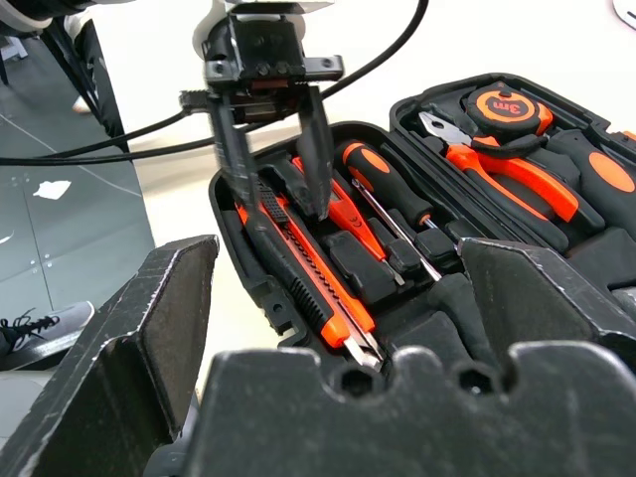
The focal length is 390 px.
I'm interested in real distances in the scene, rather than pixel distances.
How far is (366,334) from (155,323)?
15.2 cm

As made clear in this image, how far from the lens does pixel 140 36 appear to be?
477 millimetres

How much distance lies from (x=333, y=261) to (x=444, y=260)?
6.4 cm

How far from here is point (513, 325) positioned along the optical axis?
0.079m

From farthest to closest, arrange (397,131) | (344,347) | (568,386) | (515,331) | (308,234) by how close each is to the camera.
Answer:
1. (397,131)
2. (308,234)
3. (344,347)
4. (515,331)
5. (568,386)

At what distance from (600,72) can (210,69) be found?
0.360m

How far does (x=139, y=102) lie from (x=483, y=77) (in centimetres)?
31.4

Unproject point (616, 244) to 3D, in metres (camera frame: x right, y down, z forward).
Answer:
(0.169, 0.005, 0.220)

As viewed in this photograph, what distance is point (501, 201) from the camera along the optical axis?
0.786 feet

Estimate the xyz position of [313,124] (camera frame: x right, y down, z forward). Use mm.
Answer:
(-1, -66, 234)

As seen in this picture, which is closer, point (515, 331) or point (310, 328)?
point (515, 331)

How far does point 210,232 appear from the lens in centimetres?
27.0

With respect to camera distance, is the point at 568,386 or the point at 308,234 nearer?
the point at 568,386

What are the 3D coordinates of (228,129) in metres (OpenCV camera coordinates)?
(-0.047, -0.058, 0.215)

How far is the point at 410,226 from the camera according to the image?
0.806 feet

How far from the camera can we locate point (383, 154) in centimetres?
29.0

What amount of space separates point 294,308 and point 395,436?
0.536 ft

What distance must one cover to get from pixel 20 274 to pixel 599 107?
141.2cm

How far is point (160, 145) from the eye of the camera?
33.2 centimetres

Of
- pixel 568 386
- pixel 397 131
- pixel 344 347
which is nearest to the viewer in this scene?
pixel 568 386

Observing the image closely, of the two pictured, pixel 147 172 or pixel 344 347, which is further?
pixel 147 172

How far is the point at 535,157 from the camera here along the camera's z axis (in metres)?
0.268

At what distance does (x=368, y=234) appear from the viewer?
0.238 meters
